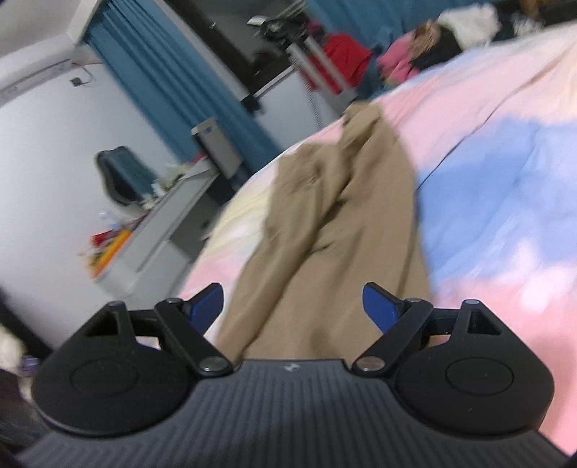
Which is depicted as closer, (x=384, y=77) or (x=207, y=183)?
(x=384, y=77)

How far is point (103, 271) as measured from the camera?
1019 millimetres

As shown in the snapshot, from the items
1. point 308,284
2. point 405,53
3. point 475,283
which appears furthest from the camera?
point 405,53

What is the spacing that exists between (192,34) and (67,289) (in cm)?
189.5

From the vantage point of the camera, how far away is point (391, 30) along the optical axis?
1.145 metres

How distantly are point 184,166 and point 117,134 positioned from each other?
627 millimetres

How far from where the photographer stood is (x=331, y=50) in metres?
1.091

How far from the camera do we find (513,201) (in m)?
0.186

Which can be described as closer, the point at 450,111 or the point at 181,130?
the point at 450,111

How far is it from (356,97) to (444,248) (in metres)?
1.286

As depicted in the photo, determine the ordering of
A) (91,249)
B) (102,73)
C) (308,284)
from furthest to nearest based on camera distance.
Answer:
(102,73) → (91,249) → (308,284)

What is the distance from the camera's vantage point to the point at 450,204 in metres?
0.249

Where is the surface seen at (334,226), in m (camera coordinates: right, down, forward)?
(0.051, 0.004, 0.338)

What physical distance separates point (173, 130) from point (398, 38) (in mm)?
1739

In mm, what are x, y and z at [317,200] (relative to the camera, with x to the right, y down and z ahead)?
(31, -32, 368)

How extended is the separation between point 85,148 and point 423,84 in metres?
1.933

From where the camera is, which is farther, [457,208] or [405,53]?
[405,53]

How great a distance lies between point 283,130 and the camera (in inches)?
71.72

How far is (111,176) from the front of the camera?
1467mm

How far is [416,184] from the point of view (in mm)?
305

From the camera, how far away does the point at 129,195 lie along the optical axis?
1554 mm

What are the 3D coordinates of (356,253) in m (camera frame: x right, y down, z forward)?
(0.064, 0.031, 0.271)
